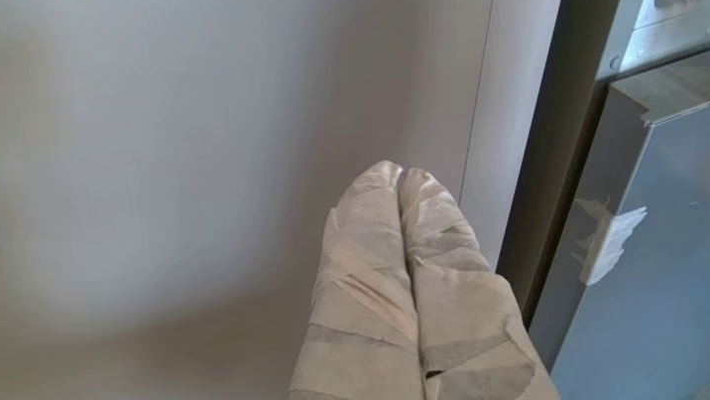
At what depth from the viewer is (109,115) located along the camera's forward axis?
0.378 metres

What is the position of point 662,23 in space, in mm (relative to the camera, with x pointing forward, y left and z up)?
(547, -251, 145)

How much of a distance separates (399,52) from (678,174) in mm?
289

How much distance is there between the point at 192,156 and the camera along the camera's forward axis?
0.425 meters

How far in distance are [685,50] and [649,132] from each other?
120mm

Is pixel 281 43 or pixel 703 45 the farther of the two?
pixel 703 45

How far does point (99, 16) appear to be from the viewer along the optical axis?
1.118ft

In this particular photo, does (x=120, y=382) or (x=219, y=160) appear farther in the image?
(x=120, y=382)

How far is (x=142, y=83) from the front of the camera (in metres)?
0.375

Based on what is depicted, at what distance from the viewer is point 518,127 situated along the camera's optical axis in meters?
0.570

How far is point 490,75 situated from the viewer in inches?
20.14

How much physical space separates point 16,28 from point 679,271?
26.68 inches

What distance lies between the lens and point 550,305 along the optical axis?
2.307 feet

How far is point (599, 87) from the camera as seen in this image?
0.557 meters

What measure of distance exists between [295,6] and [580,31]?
262 millimetres

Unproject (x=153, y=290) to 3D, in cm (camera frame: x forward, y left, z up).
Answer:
(48.4, 15.3, -6.7)

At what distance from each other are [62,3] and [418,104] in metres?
0.257

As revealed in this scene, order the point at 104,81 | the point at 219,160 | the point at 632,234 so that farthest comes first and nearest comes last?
the point at 632,234, the point at 219,160, the point at 104,81

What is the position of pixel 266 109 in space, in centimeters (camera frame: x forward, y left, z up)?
(42.9, 6.0, 6.0)

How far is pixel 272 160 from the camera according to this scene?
18.12 inches

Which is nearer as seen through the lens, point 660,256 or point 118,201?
point 118,201

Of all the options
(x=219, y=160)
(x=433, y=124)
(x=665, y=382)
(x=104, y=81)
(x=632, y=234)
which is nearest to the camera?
(x=104, y=81)

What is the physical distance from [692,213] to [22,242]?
58.5 centimetres
